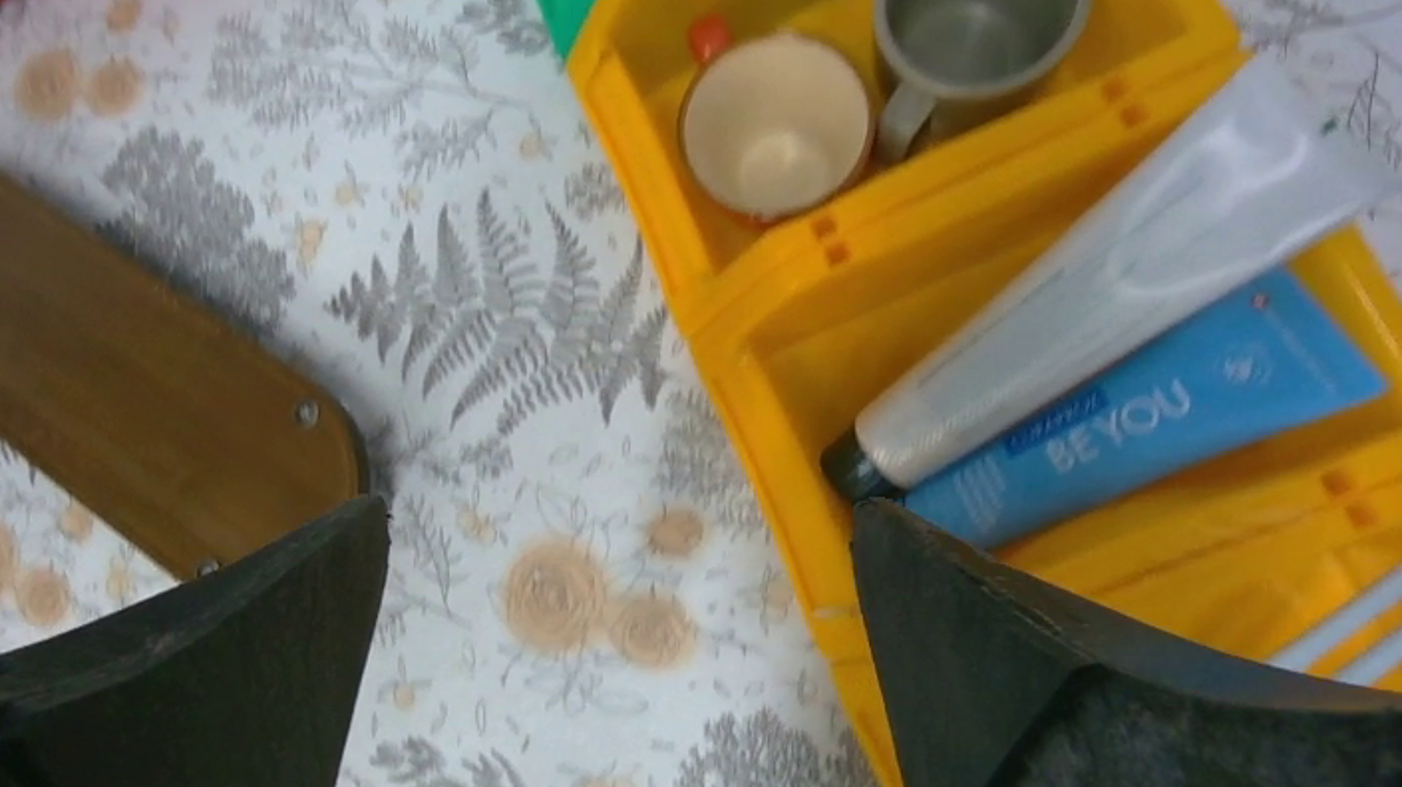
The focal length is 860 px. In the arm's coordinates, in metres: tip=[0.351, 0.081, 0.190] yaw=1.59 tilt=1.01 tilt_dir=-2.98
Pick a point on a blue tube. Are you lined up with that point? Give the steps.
Blue tube: at (1255, 368)
Spot straight below the gripper: (735, 515)
Offset right in the picture ≈ 0.153 m
Offset up in the picture ≈ 0.040 m
Picture right, in the arm's axes = (cos(yaw), sin(yaw)) = (cos(1.59), sin(1.59)) = (-0.019, 1.000)
Picture up, in the arm's axes = (-sin(yaw), cos(yaw)) = (-1.000, -0.019)
Move = offset right × picture right + offset up × picture up = 0.153 × (-0.019, 1.000) + 0.040 × (-1.000, -0.019) = (-0.043, 0.152) m
Goal = tip + move = (0.351, 0.081) + (-0.043, 0.152) = (0.308, 0.233) m
Length of the move = √((-0.043)² + 0.152²) = 0.158 m
Lined up (within 0.02 m)? 0.158 ≥ 0.02, so no
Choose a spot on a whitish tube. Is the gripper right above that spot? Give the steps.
Whitish tube: at (1261, 175)
Spot straight below the gripper: (735, 515)
Offset right in the picture ≈ 0.152 m
Offset up in the picture ≈ 0.089 m
Picture right, in the arm's axes = (cos(yaw), sin(yaw)) = (cos(1.59), sin(1.59)) = (-0.019, 1.000)
Picture up, in the arm's axes = (-sin(yaw), cos(yaw)) = (-1.000, -0.019)
Move = offset right × picture right + offset up × picture up = 0.152 × (-0.019, 1.000) + 0.089 × (-1.000, -0.019) = (-0.092, 0.150) m
Goal = tip + move = (0.351, 0.081) + (-0.092, 0.150) = (0.259, 0.231) m
Length of the move = √((-0.092)² + 0.150²) = 0.176 m
Lined up (within 0.02 m)? 0.176 ≥ 0.02, so no
